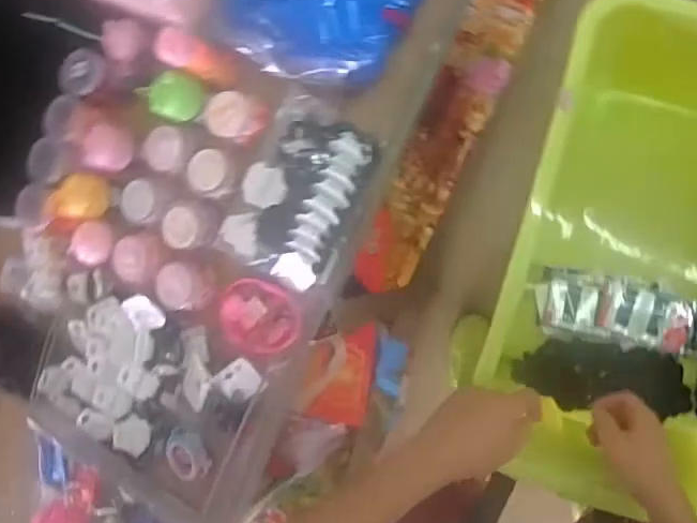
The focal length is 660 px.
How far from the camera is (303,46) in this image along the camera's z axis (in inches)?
26.85

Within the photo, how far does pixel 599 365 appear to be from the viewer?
0.888 meters

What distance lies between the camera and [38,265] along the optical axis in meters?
0.826

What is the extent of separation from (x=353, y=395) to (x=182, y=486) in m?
0.545

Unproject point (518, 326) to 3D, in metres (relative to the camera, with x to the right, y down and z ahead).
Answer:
(0.244, 0.097, 0.923)

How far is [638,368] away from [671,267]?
6.04 inches

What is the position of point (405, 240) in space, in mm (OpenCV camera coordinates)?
(106, -39, 1209)

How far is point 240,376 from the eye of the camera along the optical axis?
73.6cm

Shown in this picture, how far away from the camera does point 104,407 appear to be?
0.781 meters

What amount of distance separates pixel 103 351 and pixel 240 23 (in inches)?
17.07

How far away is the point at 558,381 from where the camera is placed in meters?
0.895

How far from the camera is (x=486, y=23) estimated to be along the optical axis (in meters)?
1.195

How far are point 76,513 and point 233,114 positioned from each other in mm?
589

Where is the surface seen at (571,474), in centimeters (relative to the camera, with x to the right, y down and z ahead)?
(23.7, 23.7, 65.9)

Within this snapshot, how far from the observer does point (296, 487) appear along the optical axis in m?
1.318

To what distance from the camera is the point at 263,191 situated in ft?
2.398
